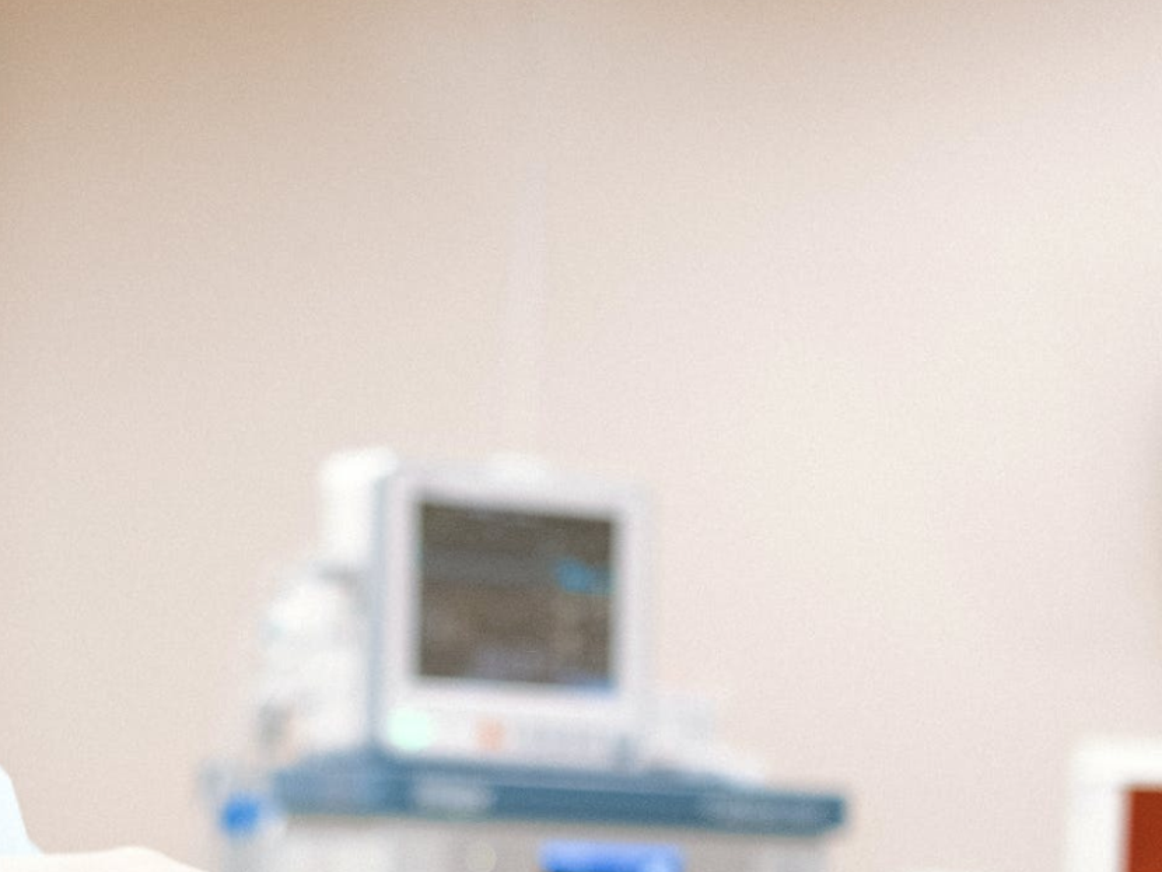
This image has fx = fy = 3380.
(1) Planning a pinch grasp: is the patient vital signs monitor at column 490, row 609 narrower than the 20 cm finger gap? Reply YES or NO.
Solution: NO
